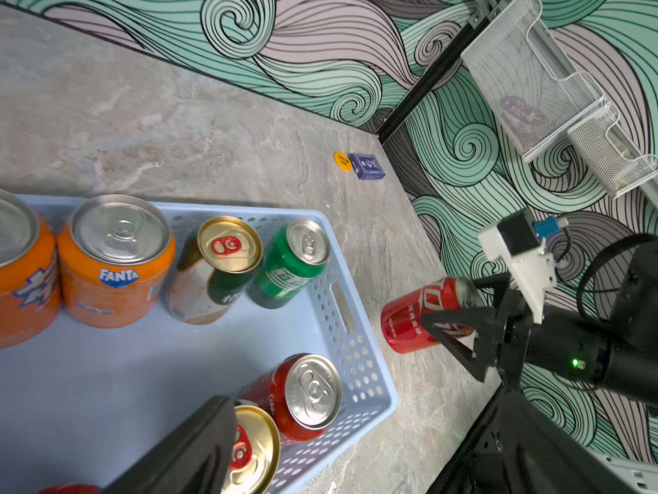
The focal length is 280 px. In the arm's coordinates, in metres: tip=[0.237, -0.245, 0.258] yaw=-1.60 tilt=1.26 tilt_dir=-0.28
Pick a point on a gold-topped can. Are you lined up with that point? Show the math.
Gold-topped can: pixel (250, 448)
Going straight down, the gripper lands at: (194, 467)
Gap right in the picture ≈ 0.008 m
Gap up in the picture ≈ 0.003 m
Picture right, in the arm's axes = (cos(yaw), sin(yaw)) = (cos(-1.60), sin(-1.60)) = (-0.029, -1.000)
Picture up, in the arm's axes = (-sin(yaw), cos(yaw)) = (1.000, -0.029)
Move = gap right · picture right + gap up · picture up = 0.008 · (-0.029, -1.000) + 0.003 · (1.000, -0.029) = (0.003, -0.008) m
Goal = tip + move = (0.237, -0.245) + (0.003, -0.008) = (0.240, -0.253) m
Distance to move = √(0.003² + (-0.008)²) = 0.009 m
Lined up (within 0.02 m)? 0.009 < 0.02, so yes
